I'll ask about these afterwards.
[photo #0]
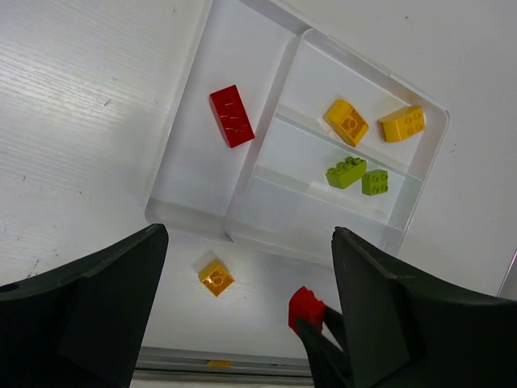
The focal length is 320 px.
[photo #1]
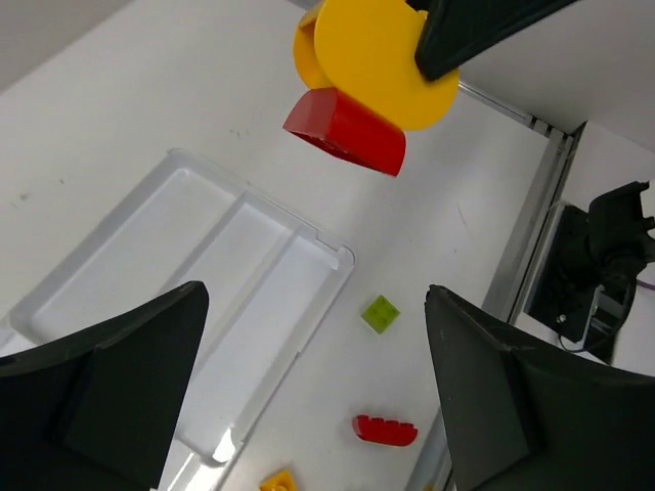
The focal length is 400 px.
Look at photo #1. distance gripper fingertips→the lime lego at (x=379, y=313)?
The gap is 34.0 cm.

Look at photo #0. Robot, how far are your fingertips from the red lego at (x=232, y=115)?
Something like 23.6 cm.

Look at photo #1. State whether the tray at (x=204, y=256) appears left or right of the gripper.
Should be left.

